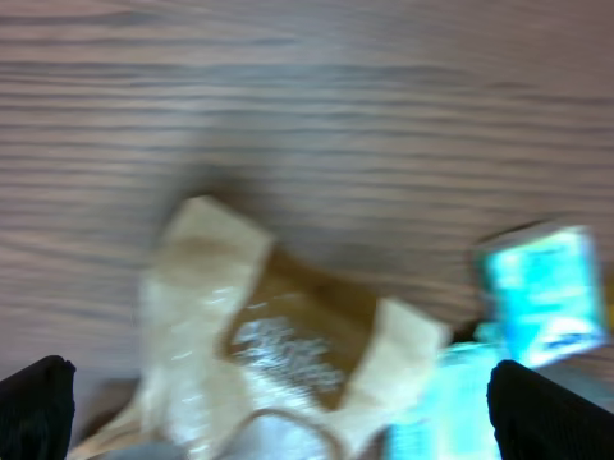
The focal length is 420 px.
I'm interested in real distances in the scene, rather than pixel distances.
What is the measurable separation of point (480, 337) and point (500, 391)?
17.3 cm

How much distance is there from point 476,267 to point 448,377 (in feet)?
0.218

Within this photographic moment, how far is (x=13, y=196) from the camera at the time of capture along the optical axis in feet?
0.676

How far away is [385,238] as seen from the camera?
0.239 m

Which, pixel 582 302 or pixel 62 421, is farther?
pixel 582 302

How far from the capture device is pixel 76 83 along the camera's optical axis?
0.202 m

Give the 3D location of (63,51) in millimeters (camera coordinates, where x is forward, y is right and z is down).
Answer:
(199, -121, -88)

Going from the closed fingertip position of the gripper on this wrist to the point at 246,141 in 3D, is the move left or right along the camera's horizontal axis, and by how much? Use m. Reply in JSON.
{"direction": "left", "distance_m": 0.028}

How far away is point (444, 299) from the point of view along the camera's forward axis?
25.1 centimetres

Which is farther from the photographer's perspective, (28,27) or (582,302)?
(582,302)

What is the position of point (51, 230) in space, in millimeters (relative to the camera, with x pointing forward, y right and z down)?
(212, -134, 0)

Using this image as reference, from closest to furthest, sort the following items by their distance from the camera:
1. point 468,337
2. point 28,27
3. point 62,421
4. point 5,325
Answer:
point 62,421
point 28,27
point 5,325
point 468,337

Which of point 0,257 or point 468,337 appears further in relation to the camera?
point 468,337

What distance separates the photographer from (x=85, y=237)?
0.215 m

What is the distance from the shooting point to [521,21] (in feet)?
0.757

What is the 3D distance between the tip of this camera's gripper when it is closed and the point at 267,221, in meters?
0.140

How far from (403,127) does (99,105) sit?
161mm

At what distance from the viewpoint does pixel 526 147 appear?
0.243 metres

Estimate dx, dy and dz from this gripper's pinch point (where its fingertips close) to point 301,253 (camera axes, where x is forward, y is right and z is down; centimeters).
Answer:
(13.8, 0.1, -2.1)

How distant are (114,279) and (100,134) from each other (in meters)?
0.077

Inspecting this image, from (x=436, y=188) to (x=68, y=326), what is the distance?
219 mm

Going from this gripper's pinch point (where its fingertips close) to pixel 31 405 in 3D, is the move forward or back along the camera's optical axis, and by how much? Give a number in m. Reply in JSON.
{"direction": "back", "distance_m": 0.018}

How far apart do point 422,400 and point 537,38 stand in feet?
0.689

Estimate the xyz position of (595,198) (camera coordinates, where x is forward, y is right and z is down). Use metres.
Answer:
(0.255, 0.174, -0.019)

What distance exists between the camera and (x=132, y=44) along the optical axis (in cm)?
20.3

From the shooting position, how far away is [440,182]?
239 mm

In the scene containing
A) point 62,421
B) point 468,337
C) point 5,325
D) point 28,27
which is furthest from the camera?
point 468,337
